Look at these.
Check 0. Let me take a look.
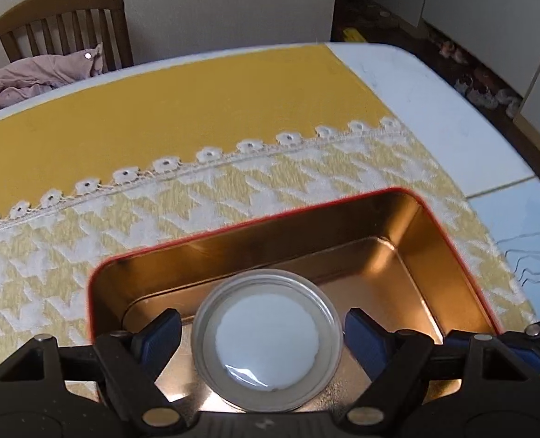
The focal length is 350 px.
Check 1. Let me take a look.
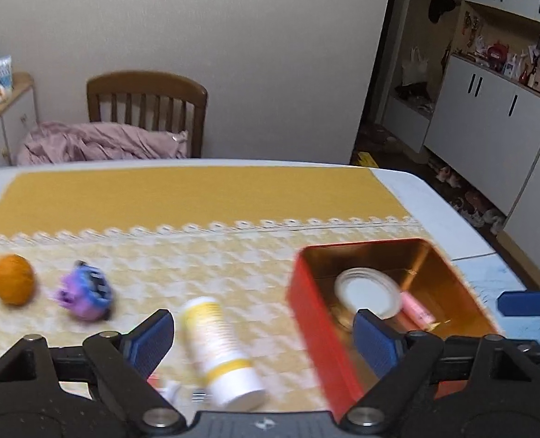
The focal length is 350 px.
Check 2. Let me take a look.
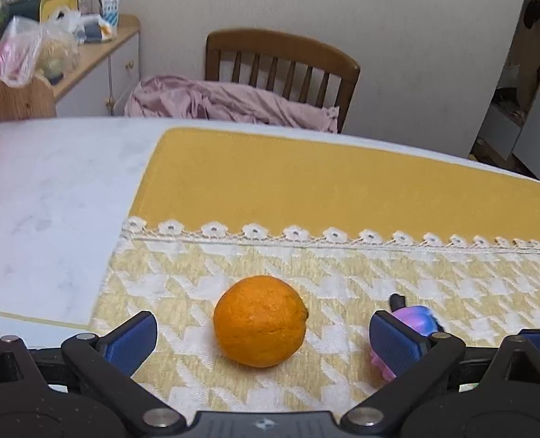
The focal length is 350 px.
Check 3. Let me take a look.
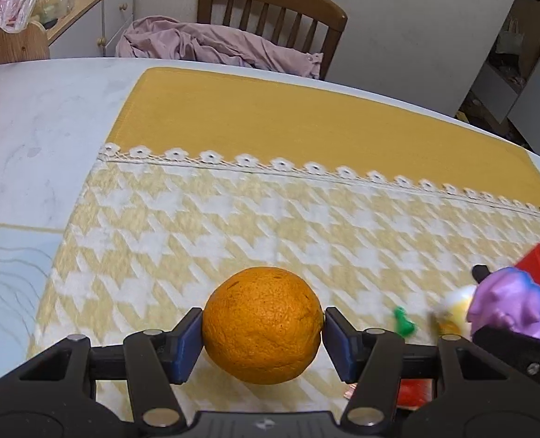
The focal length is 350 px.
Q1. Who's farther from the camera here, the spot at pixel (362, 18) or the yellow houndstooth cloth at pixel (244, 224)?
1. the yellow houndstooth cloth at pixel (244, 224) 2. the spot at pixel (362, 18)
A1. 2

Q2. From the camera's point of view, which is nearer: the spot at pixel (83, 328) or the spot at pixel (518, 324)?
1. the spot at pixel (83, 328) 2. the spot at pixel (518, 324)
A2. 2

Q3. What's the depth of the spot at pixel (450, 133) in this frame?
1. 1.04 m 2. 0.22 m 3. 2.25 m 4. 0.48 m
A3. 4

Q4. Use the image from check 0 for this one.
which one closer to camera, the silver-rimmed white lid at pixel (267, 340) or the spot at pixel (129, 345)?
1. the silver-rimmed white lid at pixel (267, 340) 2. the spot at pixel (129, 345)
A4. 2

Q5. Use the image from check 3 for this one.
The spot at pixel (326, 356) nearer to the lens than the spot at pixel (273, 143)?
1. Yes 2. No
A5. 1

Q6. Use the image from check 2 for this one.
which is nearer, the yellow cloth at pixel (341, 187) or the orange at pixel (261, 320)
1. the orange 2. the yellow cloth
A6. 1

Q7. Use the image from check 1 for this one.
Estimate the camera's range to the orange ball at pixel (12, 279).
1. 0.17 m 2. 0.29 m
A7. 2

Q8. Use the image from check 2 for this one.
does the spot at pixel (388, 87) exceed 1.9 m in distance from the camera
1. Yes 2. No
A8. 2

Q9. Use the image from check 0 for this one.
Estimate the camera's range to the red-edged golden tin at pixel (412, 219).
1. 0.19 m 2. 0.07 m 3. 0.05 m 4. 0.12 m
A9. 1

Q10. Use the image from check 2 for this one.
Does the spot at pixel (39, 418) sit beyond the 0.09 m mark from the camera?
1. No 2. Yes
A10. 1

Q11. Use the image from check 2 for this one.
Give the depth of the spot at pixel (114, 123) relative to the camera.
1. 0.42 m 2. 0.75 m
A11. 1

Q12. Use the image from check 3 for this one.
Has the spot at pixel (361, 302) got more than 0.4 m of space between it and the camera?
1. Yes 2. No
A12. 2

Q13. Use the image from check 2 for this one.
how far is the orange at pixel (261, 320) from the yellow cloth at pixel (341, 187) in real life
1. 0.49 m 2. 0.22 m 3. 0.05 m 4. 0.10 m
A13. 2

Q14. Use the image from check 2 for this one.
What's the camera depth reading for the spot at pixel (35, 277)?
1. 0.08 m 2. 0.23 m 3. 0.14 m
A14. 2

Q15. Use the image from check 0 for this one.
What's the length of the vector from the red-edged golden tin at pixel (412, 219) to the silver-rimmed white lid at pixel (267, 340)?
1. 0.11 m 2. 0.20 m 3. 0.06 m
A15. 1

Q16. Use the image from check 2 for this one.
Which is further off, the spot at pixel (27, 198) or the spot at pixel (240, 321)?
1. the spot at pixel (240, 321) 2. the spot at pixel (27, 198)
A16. 2

